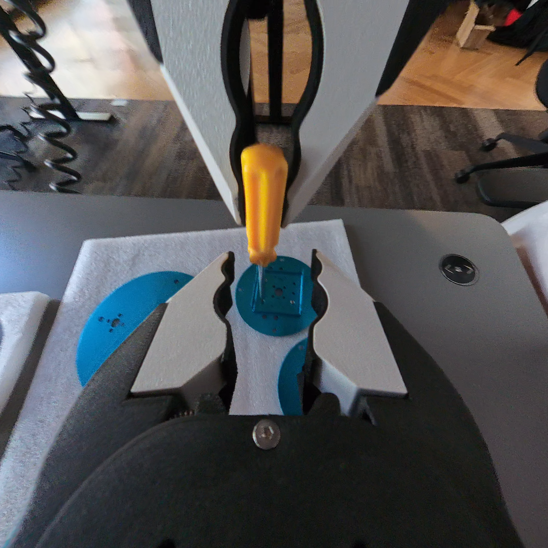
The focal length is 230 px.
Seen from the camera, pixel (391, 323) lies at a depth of 83 mm.
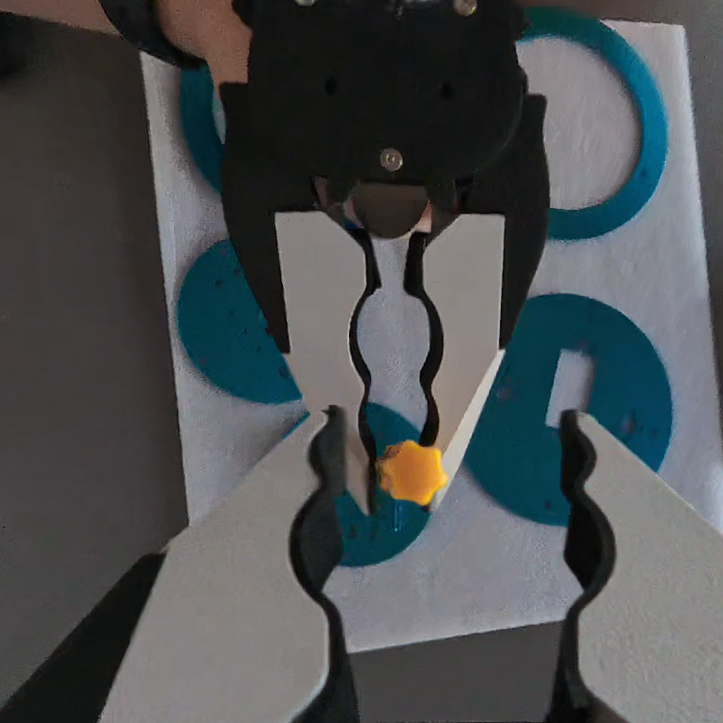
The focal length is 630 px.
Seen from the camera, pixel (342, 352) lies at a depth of 202 mm.
